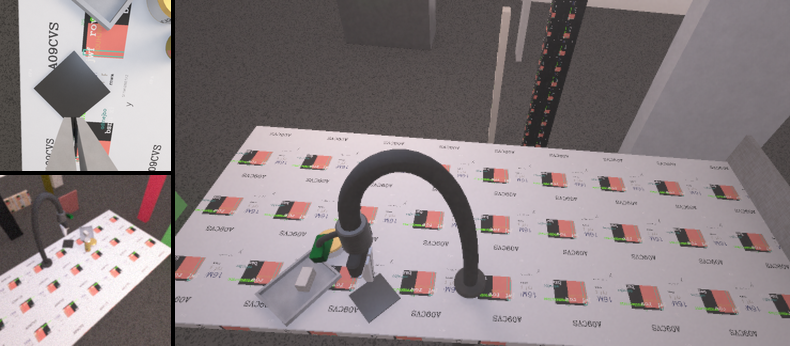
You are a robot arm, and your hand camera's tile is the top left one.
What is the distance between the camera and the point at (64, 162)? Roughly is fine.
3 in

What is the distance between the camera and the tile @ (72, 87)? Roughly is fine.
10 in

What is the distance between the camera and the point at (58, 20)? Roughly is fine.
9 in

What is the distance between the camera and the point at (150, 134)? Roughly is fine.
12 in

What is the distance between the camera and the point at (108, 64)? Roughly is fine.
10 in

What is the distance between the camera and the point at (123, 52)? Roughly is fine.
10 in

